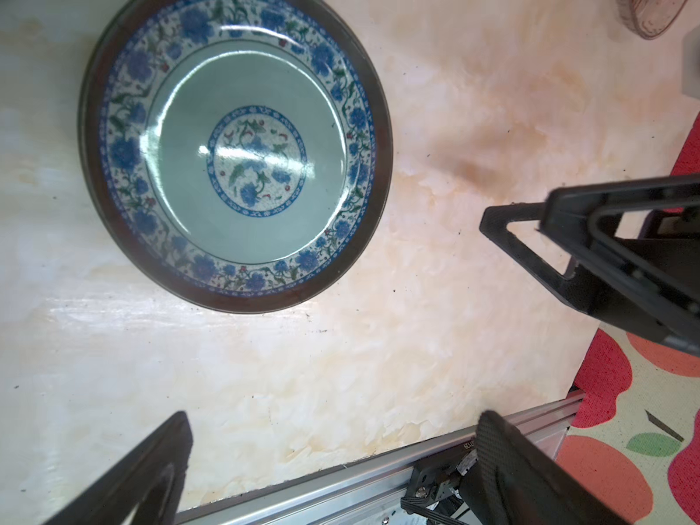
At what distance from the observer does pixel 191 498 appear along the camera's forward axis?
20.7 centimetres

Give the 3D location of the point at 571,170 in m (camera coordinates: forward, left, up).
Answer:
(0.313, -0.226, 0.089)

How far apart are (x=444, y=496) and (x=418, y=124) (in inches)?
16.39

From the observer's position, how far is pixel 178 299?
0.529 ft

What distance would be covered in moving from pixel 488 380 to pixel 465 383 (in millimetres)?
44

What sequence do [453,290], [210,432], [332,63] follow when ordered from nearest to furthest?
[332,63] < [210,432] < [453,290]

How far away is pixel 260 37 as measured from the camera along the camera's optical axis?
13.5cm

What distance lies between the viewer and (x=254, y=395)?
0.206m

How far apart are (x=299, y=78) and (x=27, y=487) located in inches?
10.01

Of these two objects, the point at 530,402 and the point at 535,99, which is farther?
the point at 530,402

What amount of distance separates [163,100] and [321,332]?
16.1 centimetres

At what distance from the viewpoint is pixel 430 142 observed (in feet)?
0.700

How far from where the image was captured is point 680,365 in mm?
467

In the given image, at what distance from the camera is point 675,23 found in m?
0.322

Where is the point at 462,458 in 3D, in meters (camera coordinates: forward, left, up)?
(0.378, -0.139, -0.228)

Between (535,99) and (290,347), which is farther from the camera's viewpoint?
(535,99)

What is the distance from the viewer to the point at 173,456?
0.082 m

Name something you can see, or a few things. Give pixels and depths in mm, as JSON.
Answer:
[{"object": "teal patterned plate", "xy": [235, 154], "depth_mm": 149}]
